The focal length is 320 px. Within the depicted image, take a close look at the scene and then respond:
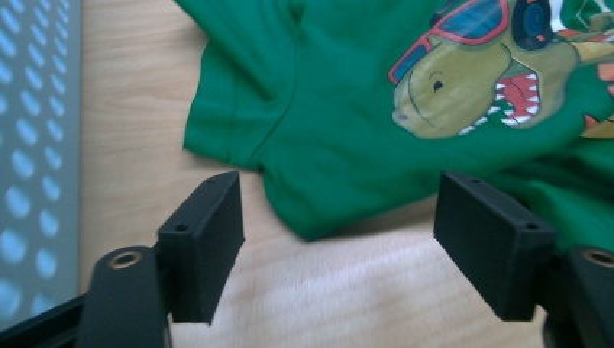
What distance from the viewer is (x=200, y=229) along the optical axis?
65mm

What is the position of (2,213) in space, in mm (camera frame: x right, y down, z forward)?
(-88, 11, 90)

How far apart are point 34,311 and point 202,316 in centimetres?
6.5

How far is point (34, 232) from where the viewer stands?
3.96 inches

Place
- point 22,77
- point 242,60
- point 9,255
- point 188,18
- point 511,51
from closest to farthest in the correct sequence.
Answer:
1. point 9,255
2. point 22,77
3. point 511,51
4. point 242,60
5. point 188,18

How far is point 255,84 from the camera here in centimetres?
17.9

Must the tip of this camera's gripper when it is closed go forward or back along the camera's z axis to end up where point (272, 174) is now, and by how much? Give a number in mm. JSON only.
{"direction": "forward", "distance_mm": 29}

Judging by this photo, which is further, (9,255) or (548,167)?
(548,167)

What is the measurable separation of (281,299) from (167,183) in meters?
0.075

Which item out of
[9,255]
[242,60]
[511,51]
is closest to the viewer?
[9,255]

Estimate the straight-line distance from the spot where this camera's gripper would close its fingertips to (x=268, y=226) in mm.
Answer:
38

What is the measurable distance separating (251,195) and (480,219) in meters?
0.095

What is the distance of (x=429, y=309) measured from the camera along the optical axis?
0.398ft

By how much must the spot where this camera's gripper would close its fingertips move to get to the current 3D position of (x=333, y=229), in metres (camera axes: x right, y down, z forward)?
(0.002, 0.016, 0.022)

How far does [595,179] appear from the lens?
0.417 ft

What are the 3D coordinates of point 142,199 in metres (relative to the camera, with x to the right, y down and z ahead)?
(-0.074, 0.011, 0.141)

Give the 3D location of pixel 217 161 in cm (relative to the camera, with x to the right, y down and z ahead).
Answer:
(-4.3, -0.6, 15.3)

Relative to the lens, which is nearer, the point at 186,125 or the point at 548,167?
the point at 548,167

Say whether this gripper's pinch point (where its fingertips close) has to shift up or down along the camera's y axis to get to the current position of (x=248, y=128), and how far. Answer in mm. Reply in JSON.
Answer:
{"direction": "up", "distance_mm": 31}

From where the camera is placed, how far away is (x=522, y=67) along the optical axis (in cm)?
14.5

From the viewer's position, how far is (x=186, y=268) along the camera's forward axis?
63 millimetres

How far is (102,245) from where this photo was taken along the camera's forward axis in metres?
0.129

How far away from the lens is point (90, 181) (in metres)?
0.144

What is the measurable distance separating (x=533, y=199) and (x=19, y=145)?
193 millimetres

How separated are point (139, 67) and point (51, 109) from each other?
0.065 meters

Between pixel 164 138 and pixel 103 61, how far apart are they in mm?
76

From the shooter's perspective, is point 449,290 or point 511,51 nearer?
point 449,290
